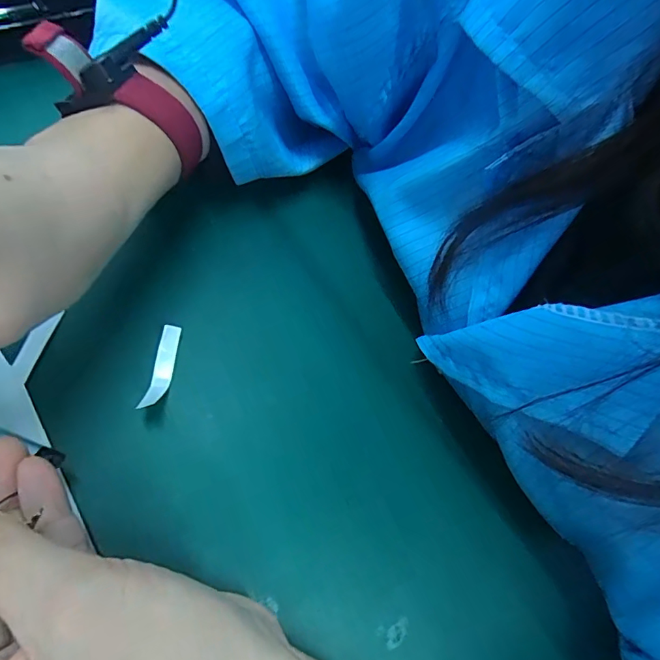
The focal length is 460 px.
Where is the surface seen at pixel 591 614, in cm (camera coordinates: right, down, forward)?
(11.7, 12.7, 20.7)

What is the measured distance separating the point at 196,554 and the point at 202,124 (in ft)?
0.606

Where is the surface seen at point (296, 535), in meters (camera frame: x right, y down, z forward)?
(-0.015, 0.089, 0.200)

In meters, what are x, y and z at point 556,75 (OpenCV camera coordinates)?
(0.077, -0.087, 0.157)

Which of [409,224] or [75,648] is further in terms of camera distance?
[409,224]

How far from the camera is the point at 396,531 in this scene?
8.17 inches

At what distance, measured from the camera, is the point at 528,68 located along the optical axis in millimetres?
157

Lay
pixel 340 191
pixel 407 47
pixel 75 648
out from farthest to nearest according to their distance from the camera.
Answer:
pixel 340 191
pixel 407 47
pixel 75 648

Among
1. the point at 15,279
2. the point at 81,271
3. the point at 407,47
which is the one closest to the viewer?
the point at 15,279

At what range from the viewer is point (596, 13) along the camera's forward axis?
145 millimetres

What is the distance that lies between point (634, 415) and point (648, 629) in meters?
0.077

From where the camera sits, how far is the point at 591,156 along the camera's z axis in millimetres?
168

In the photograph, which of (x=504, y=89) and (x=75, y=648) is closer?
(x=75, y=648)

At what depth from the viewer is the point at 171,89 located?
19.6 centimetres

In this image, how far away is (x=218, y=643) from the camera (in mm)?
110

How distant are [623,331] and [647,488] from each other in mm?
53

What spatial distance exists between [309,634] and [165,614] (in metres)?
0.089

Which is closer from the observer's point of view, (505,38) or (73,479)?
(505,38)

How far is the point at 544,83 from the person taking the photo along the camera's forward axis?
0.520ft

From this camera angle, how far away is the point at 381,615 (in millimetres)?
188

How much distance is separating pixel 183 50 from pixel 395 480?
21.8 cm

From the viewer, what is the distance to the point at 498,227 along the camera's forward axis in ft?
0.630

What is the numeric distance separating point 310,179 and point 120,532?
0.684ft
